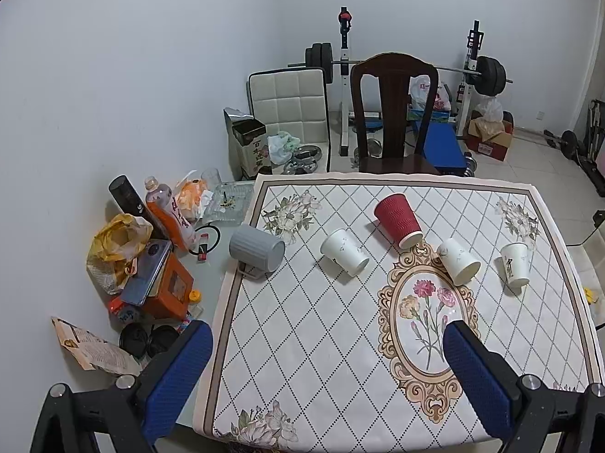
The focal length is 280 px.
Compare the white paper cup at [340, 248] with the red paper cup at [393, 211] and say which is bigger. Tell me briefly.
bigger is the red paper cup

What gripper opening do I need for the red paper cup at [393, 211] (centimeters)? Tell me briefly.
8 centimetres wide.

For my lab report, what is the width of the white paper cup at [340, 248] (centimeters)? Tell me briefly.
About 7 centimetres, judging by the image.

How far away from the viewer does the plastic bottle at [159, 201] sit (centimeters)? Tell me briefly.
Somewhere near 55 centimetres.

